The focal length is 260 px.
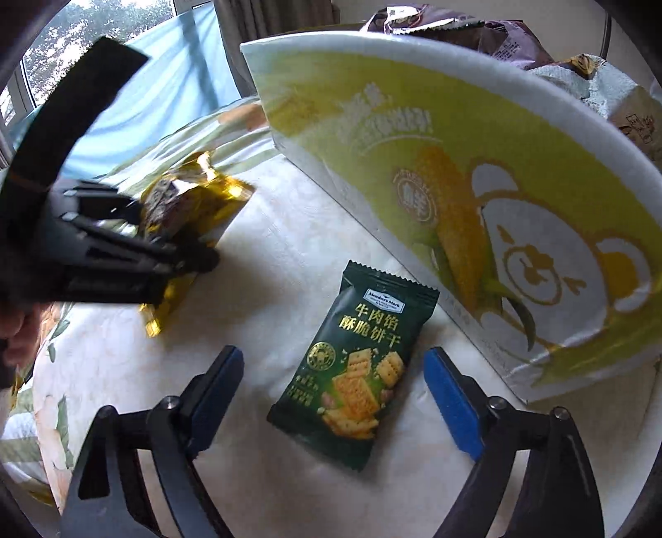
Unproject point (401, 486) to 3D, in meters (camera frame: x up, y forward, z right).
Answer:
(-0.099, 0.089, 0.034)

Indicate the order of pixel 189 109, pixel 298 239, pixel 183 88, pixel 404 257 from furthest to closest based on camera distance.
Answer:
pixel 189 109, pixel 183 88, pixel 298 239, pixel 404 257

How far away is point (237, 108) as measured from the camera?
0.645 meters

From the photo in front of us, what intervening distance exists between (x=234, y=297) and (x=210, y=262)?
0.107 feet

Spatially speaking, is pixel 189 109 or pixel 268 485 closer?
pixel 268 485

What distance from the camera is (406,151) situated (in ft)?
0.253

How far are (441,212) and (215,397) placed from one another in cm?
10.6

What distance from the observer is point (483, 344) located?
10.7 cm

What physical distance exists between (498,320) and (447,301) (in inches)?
1.42

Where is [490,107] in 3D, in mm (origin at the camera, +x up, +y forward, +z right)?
(39, 38, 36)

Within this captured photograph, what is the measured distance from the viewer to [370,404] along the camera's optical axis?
0.344 ft

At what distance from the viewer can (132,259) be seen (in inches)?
3.64

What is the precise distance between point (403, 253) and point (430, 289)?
1.01 inches

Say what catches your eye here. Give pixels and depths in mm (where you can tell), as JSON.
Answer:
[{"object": "window", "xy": [83, 25]}, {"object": "dark green cracker packet", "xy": [356, 368], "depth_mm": 113}]

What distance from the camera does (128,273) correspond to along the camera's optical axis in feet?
0.297

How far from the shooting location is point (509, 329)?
0.264ft

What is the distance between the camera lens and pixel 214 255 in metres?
0.158

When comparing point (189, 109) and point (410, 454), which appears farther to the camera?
point (189, 109)
